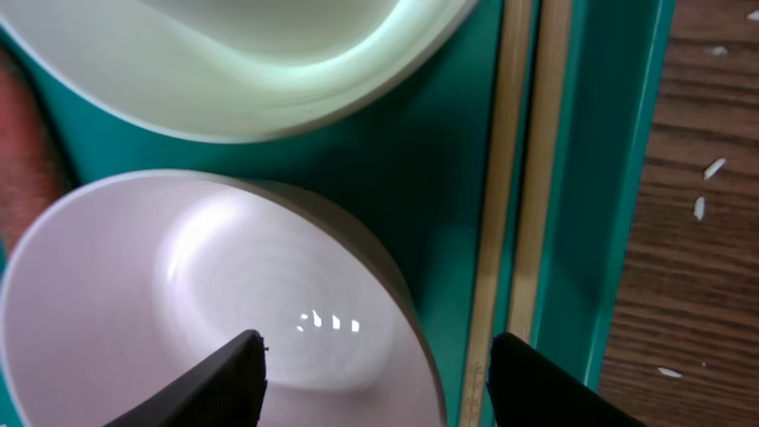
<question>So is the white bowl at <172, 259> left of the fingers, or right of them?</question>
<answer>Left</answer>
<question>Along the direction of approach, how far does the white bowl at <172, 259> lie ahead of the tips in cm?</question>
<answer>4.0 centimeters</answer>
